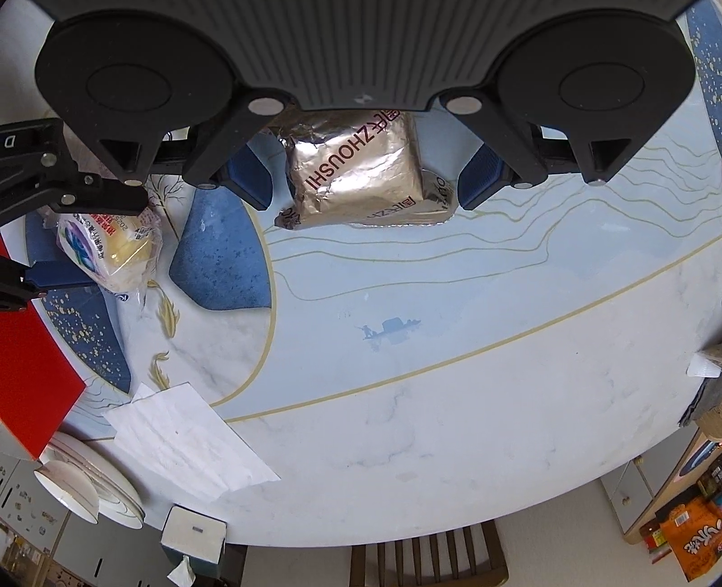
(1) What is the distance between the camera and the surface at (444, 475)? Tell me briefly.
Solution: Somewhere near 292 millimetres.
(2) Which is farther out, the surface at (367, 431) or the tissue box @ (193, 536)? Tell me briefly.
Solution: The tissue box @ (193, 536), I'd say.
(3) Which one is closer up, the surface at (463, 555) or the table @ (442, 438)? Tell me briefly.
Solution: The closer one is the table @ (442, 438).
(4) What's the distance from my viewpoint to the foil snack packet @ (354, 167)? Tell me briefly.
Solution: Maybe 123 millimetres.
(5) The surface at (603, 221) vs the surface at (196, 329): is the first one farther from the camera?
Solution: no
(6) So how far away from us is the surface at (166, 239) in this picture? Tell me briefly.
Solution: 185 millimetres from the camera.
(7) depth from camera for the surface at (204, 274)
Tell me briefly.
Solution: I'd say 196 millimetres.
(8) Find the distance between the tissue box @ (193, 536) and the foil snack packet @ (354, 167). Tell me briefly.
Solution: Approximately 498 millimetres.
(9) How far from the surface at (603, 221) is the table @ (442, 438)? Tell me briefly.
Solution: That's roughly 212 millimetres.
